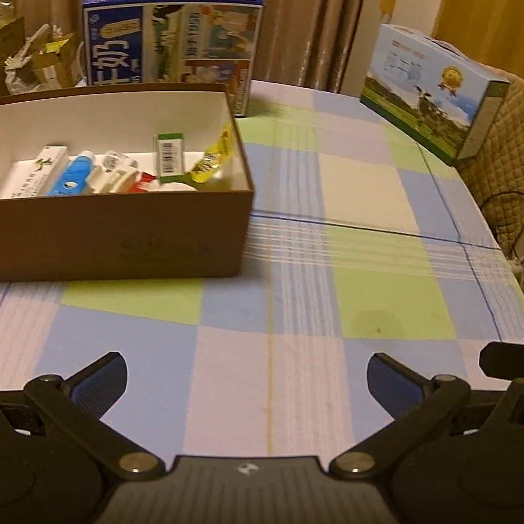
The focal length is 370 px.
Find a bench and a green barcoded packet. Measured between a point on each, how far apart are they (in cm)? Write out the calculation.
Bench: pixel (356, 269), depth ≈ 43.1 cm
Green barcoded packet: pixel (170, 158), depth ≈ 39.2 cm
Difference across the image ≈ 24.9 cm
Depth difference = 43.1 - 39.2 = 3.9 cm
Distance = sqrt(difference across the image^2 + depth difference^2) = sqrt(24.9^2 + 3.9^2) = 25.2 cm
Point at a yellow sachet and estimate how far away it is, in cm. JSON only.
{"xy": [215, 158], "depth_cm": 43.4}
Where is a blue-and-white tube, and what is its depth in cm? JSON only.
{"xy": [76, 175], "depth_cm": 42.9}
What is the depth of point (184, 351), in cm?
33.3
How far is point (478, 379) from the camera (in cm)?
34.0
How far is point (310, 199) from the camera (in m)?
0.51
